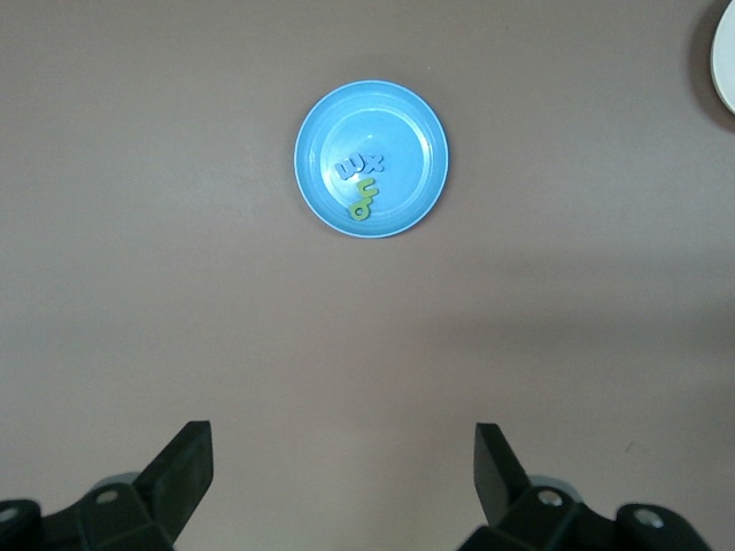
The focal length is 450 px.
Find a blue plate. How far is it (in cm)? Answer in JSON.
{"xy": [371, 157], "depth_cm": 59.0}
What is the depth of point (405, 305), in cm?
62.2
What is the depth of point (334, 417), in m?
0.649
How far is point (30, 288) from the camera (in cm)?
64.2
